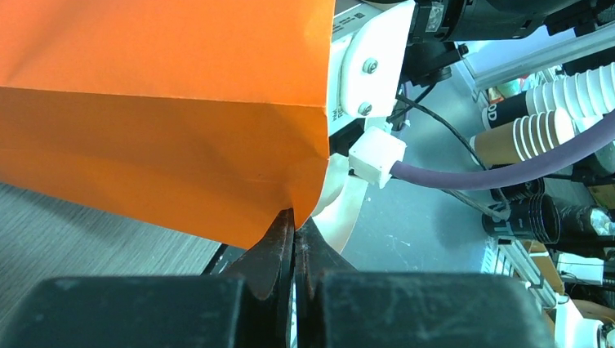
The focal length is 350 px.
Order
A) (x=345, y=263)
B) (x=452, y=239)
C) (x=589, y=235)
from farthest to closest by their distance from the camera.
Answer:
(x=589, y=235) → (x=452, y=239) → (x=345, y=263)

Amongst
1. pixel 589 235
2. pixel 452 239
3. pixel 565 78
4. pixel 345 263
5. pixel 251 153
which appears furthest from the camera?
pixel 589 235

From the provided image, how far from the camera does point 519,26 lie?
190 mm

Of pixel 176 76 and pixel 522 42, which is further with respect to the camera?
pixel 522 42

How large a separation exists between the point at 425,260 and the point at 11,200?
1.745 ft

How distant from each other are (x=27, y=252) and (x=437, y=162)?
597 millimetres

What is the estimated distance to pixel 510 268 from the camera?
2.484 feet

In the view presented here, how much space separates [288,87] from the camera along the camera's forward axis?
0.092 metres

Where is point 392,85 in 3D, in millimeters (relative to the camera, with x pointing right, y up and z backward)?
(35, 37, -147)

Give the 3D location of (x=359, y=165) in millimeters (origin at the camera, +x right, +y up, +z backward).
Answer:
(22, 4, -151)

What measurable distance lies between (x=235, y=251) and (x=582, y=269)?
12.130 feet

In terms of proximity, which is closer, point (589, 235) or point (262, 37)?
point (262, 37)

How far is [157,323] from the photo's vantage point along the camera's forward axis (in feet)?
0.100

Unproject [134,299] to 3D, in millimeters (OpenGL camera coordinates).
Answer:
(-16, -12, -32)

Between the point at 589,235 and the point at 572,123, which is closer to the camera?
the point at 572,123

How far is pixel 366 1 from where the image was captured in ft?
0.462

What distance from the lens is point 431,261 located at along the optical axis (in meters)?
0.580

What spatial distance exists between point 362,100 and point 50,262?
10.57 inches

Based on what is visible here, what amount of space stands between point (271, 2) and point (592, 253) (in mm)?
3858

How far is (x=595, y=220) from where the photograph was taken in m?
2.752

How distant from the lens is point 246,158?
114 millimetres

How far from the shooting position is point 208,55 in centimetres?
9.7
